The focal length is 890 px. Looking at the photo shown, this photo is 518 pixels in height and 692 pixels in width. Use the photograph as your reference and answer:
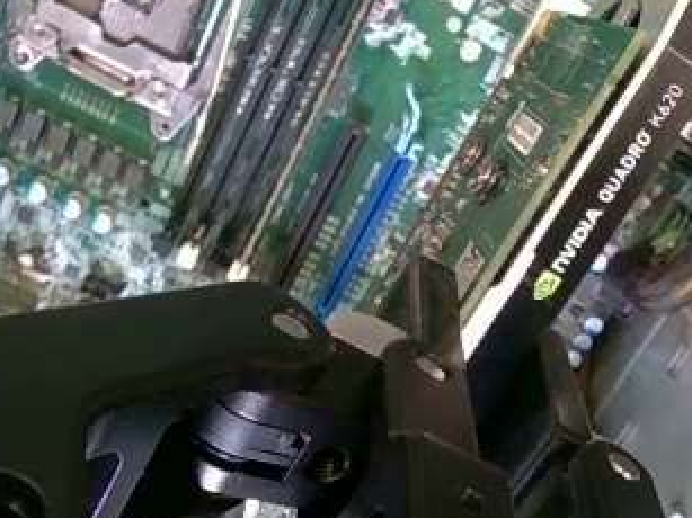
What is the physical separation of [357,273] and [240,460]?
278 millimetres

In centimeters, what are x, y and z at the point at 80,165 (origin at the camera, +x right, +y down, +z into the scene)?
(-10.4, -3.6, 37.1)

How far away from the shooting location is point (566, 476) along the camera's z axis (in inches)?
4.80

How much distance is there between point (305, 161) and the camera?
36.8 cm

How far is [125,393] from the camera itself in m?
0.086

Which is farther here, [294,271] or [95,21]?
[294,271]

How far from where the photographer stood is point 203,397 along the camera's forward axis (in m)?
0.097

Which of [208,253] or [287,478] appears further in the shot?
[208,253]

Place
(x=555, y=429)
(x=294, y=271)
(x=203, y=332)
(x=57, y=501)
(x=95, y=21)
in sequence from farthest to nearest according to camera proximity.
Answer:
1. (x=294, y=271)
2. (x=95, y=21)
3. (x=555, y=429)
4. (x=203, y=332)
5. (x=57, y=501)

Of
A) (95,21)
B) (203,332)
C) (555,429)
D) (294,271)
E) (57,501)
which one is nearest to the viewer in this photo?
(57,501)

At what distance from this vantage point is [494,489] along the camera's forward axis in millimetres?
94

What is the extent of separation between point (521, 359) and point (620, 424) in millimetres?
216

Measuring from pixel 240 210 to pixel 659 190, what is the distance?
0.170 m

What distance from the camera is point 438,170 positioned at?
1.209 ft

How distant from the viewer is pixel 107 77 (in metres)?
0.360

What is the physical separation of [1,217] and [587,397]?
25.6 centimetres

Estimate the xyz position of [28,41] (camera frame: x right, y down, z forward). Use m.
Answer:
(-0.117, -0.079, 0.356)

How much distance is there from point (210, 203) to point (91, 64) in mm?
67

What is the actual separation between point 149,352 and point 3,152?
305mm

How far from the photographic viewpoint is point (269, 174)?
0.370 m

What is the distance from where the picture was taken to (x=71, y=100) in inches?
14.34

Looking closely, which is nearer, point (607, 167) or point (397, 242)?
point (607, 167)

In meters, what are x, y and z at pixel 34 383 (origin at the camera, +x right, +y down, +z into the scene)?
(-0.027, 0.011, 0.081)
